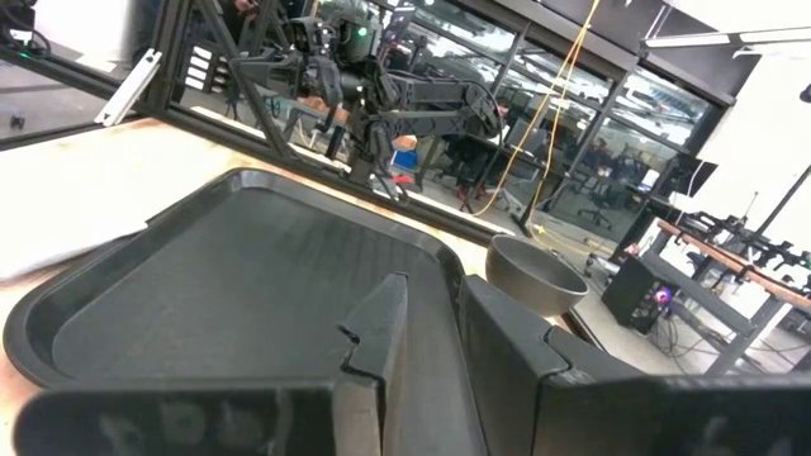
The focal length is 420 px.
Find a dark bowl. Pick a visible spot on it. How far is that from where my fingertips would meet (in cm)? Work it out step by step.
Where the fingertips would meet: pixel (442, 298), depth ≈ 10.9 cm
Dark bowl: pixel (559, 293), depth ≈ 52.5 cm
Ahead = object depth − fingertip depth = 52.5 − 10.9 = 41.6 cm
Right of the fingertips ≈ 18.9 cm
Down from the fingertips ≈ 6.5 cm
Distance = √(ahead² + right² + down²) = √(41.6² + 18.9² + 6.5²) = 46.2 cm
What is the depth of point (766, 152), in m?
3.465
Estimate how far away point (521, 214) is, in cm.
465.5
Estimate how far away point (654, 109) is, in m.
4.182
